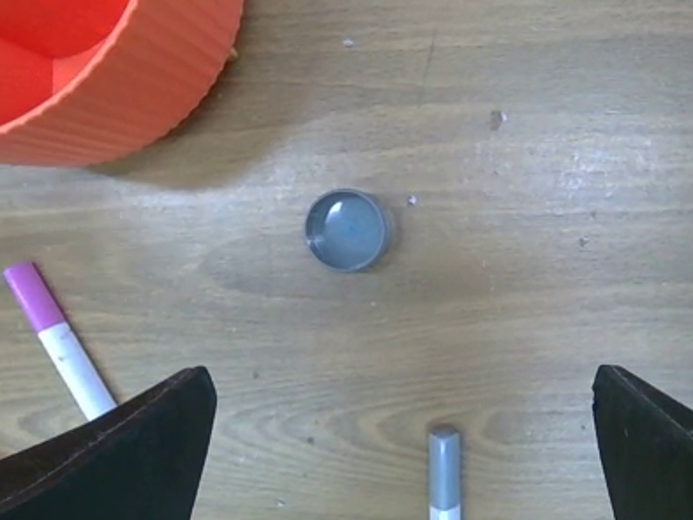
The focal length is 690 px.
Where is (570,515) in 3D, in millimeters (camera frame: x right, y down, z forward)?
(93, 106, 274)

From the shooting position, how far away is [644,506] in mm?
109

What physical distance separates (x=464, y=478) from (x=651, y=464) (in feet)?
0.61

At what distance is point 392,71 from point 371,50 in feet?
0.04

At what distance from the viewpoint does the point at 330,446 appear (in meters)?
0.29

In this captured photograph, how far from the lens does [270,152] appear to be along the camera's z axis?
29.1 cm

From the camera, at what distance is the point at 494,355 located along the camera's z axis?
10.91 inches

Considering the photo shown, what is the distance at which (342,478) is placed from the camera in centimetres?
29.1

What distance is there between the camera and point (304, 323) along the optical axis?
292mm

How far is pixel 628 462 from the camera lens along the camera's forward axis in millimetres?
118

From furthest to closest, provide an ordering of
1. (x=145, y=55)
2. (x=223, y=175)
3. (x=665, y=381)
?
(x=223, y=175)
(x=665, y=381)
(x=145, y=55)

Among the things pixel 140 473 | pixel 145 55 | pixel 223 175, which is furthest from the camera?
pixel 223 175

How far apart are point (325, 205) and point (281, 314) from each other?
50mm

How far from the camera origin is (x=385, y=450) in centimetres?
28.7

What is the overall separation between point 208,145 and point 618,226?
6.69 inches

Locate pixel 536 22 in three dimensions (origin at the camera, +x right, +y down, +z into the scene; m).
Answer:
(0.075, -0.094, 0.269)

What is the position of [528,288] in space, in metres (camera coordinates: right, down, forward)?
(0.073, 0.011, 0.274)

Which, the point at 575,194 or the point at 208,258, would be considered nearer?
the point at 575,194

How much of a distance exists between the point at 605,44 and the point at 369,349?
0.15 m

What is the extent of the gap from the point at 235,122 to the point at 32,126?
96 millimetres

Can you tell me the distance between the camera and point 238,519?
0.30 m

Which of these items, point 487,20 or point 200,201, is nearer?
point 487,20

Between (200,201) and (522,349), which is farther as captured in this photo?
(200,201)
